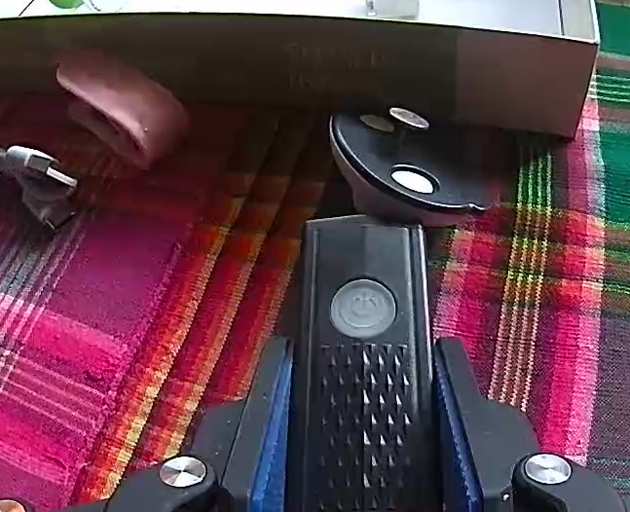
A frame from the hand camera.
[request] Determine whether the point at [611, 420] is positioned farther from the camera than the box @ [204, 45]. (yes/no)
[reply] No
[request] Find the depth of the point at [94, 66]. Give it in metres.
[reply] That's 0.169 m.
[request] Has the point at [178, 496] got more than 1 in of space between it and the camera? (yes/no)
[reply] Yes
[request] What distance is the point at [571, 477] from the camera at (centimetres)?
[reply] 7.4 cm from the camera.
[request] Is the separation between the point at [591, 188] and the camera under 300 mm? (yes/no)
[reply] Yes
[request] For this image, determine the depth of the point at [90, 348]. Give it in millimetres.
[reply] Its depth is about 144 mm.
